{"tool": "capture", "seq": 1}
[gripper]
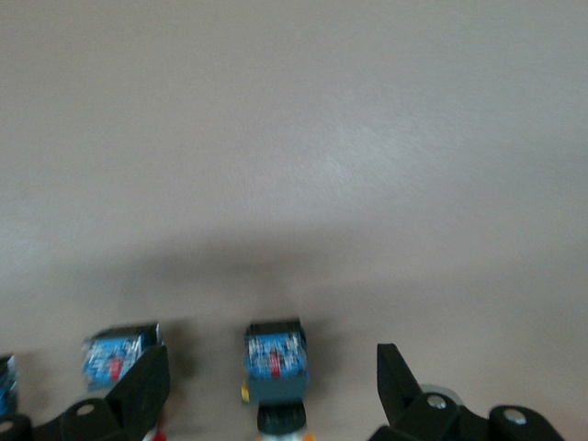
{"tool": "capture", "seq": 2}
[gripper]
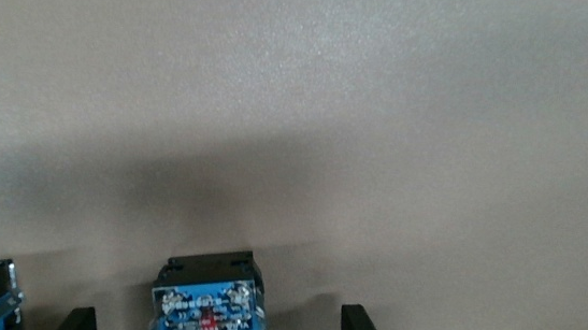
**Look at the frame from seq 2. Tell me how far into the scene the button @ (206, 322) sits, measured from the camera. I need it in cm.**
13.4 centimeters

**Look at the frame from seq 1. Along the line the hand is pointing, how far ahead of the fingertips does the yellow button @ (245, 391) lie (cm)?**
4.0 centimeters

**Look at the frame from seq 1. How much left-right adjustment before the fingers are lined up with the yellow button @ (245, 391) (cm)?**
1.9 centimeters to the left

